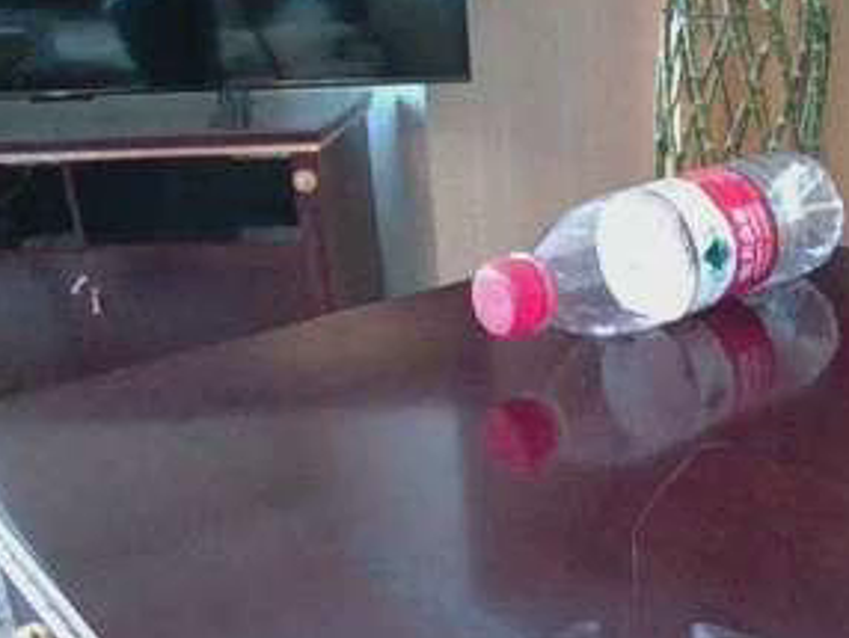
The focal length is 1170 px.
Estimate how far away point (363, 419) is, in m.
0.461
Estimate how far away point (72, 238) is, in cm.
228.8
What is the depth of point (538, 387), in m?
0.485
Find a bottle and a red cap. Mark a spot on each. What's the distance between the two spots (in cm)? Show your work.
Bottle: at (642, 256), depth ≈ 51.1 cm
Red cap: at (518, 298), depth ≈ 46.7 cm
Gap in the image plane ≈ 5.6 cm
Depth gap = 51.1 - 46.7 = 4.4 cm
Straight-line distance = sqrt(gap in the image plane^2 + depth gap^2) = sqrt(5.6^2 + 4.4^2) = 7.1 cm
